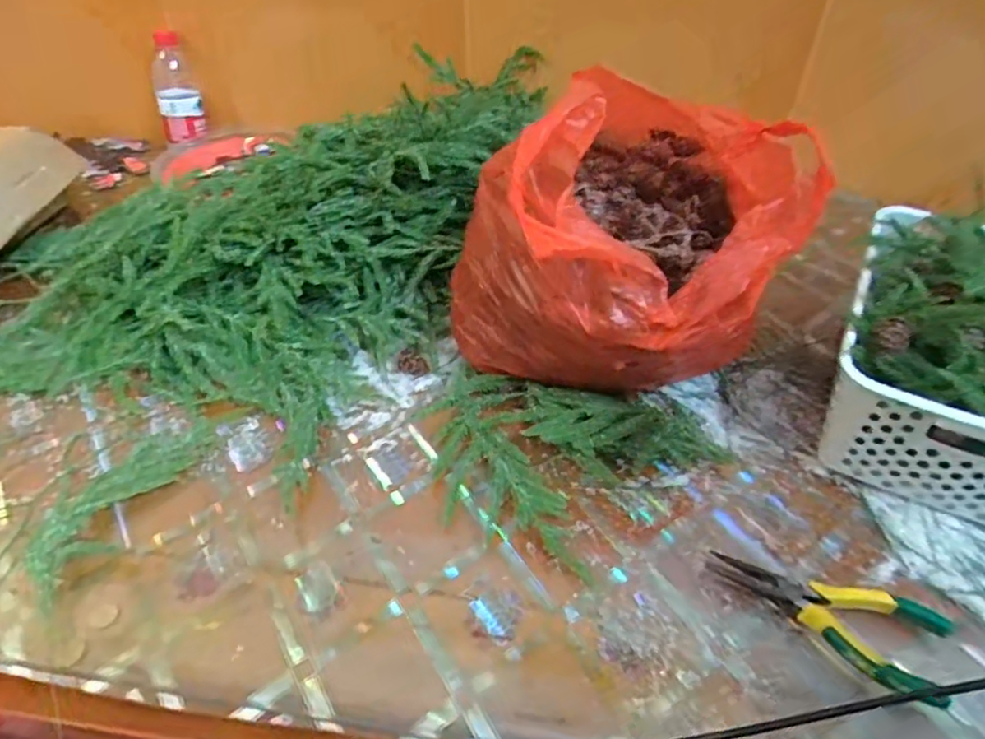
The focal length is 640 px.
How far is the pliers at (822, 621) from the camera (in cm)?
45.6
